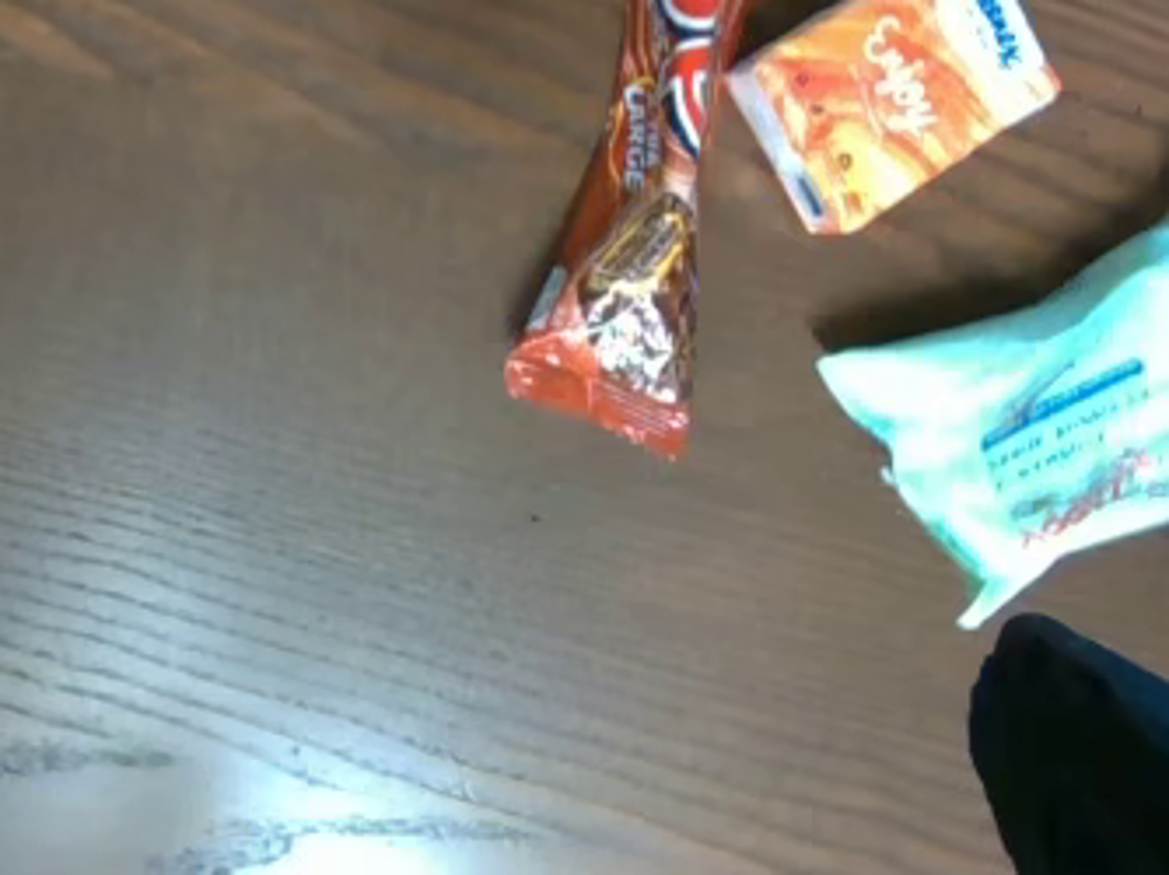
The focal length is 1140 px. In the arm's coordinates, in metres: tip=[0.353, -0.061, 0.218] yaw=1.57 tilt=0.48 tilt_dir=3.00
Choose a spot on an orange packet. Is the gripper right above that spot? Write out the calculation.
Orange packet: at (876, 96)
Where the gripper would land: (368, 406)
Offset right in the image ≈ 0.131 m
Offset up in the image ≈ 0.085 m
Image right, in the arm's axes = (cos(yaw), sin(yaw)) = (cos(1.57), sin(1.57)) = (0.001, 1.000)
Image up, in the arm's axes = (-sin(yaw), cos(yaw)) = (-1.000, 0.001)
Move = offset right × image right + offset up × image up = 0.131 × (0.001, 1.000) + 0.085 × (-1.000, 0.001) = (-0.085, 0.131) m
New position = tip + move = (0.353, -0.061) + (-0.085, 0.131) = (0.268, 0.070) m
Length of the move = √((-0.085)² + 0.131²) = 0.156 m
Lined up (within 0.02 m)? 0.156 ≥ 0.02, so no
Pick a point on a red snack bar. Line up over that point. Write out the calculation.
Red snack bar: at (603, 355)
Where the gripper would land: (368, 406)
Offset right in the image ≈ 0.061 m
Offset up in the image ≈ 0.016 m
Image right, in the arm's axes = (cos(yaw), sin(yaw)) = (cos(1.57), sin(1.57)) = (0.001, 1.000)
Image up, in the arm's axes = (-sin(yaw), cos(yaw)) = (-1.000, 0.001)
Move = offset right × image right + offset up × image up = 0.061 × (0.001, 1.000) + 0.016 × (-1.000, 0.001) = (-0.016, 0.061) m
New position = tip + move = (0.353, -0.061) + (-0.016, 0.061) = (0.337, 0.000) m
Length of the move = √((-0.016)² + 0.061²) = 0.063 m
Lined up before the move (within 0.02 m)? 0.063 ≥ 0.02, so no
